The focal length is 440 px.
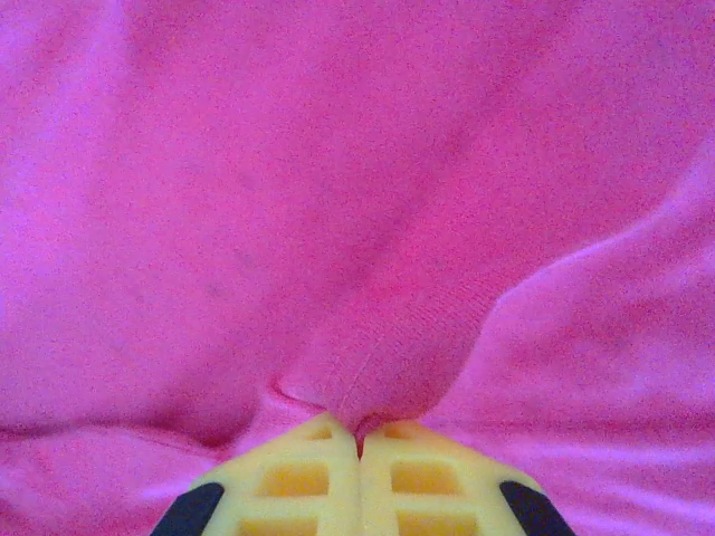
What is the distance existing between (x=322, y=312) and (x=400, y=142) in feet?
0.225

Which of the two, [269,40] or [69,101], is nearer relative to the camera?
[269,40]

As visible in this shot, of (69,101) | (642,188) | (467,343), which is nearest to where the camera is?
(642,188)

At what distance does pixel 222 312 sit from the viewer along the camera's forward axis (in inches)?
7.28

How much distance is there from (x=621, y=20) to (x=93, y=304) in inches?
9.15

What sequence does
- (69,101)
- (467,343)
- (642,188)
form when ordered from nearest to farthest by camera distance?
1. (642,188)
2. (467,343)
3. (69,101)

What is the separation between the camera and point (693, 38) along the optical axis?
0.108 metres

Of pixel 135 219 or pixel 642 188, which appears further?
pixel 135 219

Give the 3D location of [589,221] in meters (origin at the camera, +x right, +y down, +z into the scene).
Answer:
(0.069, -0.014, 0.128)

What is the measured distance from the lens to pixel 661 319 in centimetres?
12.7

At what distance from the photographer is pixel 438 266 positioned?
147 mm

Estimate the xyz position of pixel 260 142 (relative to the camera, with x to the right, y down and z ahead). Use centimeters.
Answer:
(-3.3, -4.5, 15.6)

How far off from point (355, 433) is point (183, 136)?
0.134 metres

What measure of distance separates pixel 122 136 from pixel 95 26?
0.132 ft

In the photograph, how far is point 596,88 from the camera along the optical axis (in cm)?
11.8

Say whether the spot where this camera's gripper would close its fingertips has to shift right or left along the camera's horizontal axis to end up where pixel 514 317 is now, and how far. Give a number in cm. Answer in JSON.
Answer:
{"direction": "right", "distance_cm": 4.9}

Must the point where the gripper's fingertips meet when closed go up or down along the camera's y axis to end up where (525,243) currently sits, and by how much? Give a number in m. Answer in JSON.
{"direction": "up", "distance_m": 0.043}

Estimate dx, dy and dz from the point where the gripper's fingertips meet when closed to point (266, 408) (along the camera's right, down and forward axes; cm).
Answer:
(-3.9, 2.5, 9.6)

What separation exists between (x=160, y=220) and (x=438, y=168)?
4.56 inches

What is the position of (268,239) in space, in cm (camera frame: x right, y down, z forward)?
(-3.2, -1.1, 16.6)

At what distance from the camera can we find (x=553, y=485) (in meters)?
0.146

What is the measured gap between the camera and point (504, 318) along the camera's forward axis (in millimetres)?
138

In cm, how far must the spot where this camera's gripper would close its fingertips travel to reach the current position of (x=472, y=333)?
6.3

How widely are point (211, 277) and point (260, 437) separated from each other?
0.073m

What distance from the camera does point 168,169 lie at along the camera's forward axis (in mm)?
172

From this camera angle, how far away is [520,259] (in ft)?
0.448

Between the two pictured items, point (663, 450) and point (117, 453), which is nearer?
point (663, 450)
